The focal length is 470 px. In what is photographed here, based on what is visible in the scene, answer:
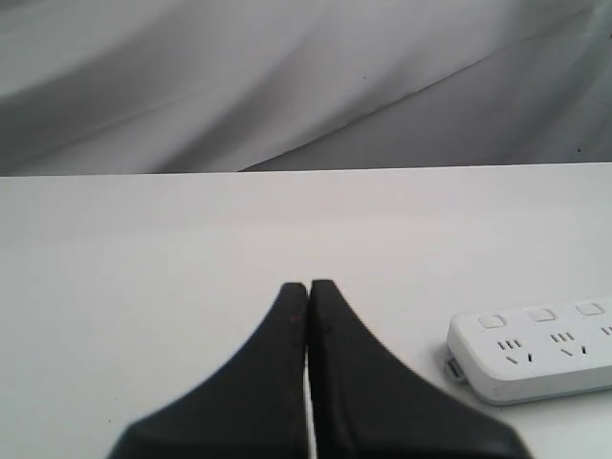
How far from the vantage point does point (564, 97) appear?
3.562 ft

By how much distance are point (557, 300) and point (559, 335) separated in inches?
3.88

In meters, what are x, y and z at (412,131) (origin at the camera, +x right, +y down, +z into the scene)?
(0.244, -0.173, 1.064)

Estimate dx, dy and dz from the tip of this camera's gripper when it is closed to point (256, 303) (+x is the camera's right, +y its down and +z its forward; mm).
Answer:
(-44, 54, 304)

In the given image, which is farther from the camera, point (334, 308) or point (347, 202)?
point (347, 202)

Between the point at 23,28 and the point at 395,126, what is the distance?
71.9 cm

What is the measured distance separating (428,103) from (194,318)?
0.80 meters

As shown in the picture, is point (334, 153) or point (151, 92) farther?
point (334, 153)

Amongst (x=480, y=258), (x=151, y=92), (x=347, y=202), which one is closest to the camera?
(x=480, y=258)

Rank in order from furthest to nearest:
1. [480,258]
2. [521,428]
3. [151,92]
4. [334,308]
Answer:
[151,92] > [480,258] > [521,428] > [334,308]

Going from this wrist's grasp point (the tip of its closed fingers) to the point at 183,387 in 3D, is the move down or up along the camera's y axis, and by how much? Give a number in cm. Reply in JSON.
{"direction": "down", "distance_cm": 9.7}

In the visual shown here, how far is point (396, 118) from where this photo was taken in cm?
104.0

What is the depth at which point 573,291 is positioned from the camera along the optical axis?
429mm

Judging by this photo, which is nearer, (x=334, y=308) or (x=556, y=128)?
(x=334, y=308)

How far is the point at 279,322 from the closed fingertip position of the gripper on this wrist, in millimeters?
18

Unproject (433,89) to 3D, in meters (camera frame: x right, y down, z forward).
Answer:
(0.280, -0.258, 1.024)

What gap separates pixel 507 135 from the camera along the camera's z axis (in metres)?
1.11

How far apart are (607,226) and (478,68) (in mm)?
592

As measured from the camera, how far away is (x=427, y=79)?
1.01 meters

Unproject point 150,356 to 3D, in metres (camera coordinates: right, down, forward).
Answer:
(-0.120, 0.116, 0.370)

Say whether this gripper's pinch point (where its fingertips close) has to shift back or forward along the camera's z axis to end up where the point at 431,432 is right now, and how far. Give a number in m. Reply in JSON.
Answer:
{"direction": "back", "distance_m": 0.057}

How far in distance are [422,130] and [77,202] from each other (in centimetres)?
74.0

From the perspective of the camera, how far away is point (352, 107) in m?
1.01

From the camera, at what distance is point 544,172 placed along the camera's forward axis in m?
0.65

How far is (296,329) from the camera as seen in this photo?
0.10 meters

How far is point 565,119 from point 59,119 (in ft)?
3.54

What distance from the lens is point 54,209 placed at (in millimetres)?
596
